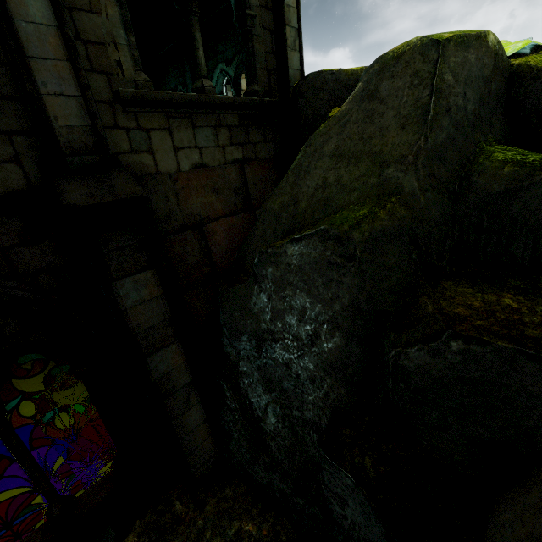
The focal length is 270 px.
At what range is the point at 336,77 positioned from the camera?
4.32 meters

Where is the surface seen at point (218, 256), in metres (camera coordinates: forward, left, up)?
(4.59, 0.90, 0.25)

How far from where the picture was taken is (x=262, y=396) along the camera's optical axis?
3.94 metres

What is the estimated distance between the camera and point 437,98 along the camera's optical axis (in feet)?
8.32

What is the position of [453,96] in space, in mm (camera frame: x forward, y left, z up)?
(2561, -1724, 1644)

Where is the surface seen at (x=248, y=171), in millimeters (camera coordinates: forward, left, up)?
(4961, 411, 1822)

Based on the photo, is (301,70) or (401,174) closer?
(401,174)

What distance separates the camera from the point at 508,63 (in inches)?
109

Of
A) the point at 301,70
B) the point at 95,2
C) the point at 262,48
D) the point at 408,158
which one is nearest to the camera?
the point at 408,158

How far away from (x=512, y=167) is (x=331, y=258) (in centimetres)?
174

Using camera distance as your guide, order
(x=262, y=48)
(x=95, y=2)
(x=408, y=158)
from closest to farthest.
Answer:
(x=408, y=158), (x=95, y=2), (x=262, y=48)

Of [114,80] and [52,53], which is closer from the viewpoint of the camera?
[52,53]

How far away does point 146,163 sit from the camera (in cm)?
369

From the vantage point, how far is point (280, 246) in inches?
127

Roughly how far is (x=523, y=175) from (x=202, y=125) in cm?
396

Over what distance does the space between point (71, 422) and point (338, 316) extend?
288 inches

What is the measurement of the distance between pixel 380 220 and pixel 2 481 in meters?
8.38

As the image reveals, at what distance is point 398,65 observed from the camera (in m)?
2.74

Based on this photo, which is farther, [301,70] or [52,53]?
[301,70]

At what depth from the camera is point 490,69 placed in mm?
2654

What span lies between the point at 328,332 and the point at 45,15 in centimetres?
423

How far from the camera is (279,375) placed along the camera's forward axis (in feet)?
11.8

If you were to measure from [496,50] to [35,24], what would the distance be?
4.48 metres
